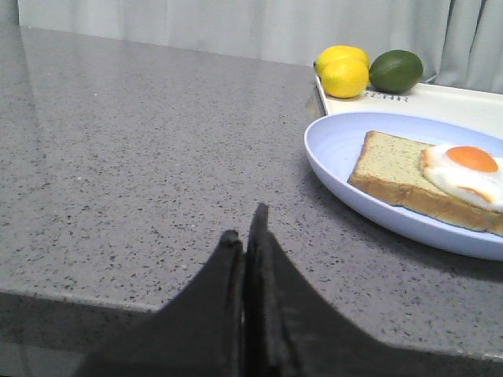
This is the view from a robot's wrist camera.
Operator: If you guide a person facing the camera toward the lemon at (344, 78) by clock directions, with 12 straight ahead, is it closer to 9 o'clock or 3 o'clock?
Robot: 9 o'clock
Operator: Which way should the camera pan to bring the plate at (334, 137) to the centre of the view, right or left?
Robot: right
Operator: If someone blew on the lemon from the side facing away from the middle of the photo, which way would it drift in the image, left or right?
Robot: left
